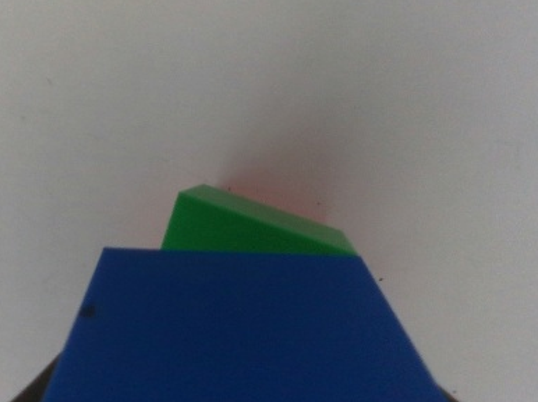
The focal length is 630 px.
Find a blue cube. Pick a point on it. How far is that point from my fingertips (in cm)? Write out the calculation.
Where the fingertips would meet: pixel (227, 400), depth ≈ 11.9 cm
Blue cube: pixel (243, 377), depth ≈ 9.4 cm
Ahead = object depth - fingertip depth = 9.4 - 11.9 = -2.5 cm
Right of the fingertips ≈ 0.1 cm
Down from the fingertips ≈ -1.0 cm
Straight-line distance = sqrt(ahead^2 + right^2 + down^2) = sqrt((-2.5)^2 + 0.1^2 + (-1.0)^2) = 2.7 cm
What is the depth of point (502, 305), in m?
0.24
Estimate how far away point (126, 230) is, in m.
0.25
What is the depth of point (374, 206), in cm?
24.3
